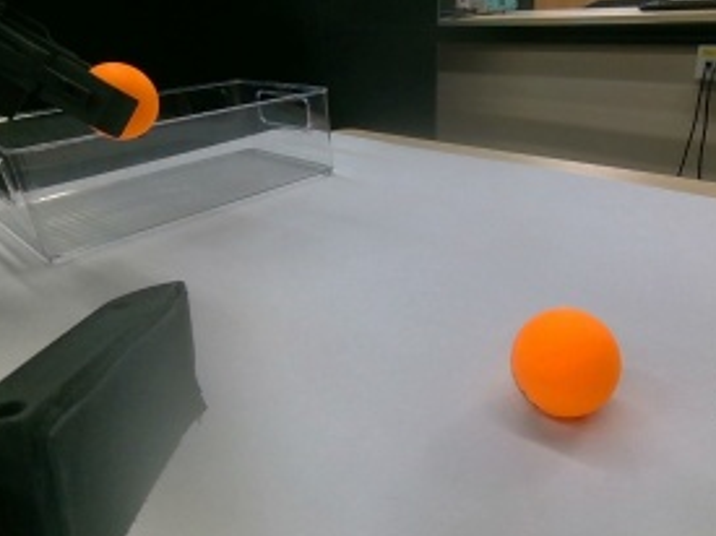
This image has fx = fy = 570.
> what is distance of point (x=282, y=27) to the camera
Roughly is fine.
36 inches
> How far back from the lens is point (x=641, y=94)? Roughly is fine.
56 inches
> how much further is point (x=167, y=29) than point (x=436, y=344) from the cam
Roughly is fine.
21 inches
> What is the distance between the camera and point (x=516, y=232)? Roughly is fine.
14 inches
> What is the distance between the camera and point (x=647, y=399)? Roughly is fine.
8 inches
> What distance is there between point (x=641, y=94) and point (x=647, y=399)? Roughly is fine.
58 inches
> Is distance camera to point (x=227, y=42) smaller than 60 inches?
yes
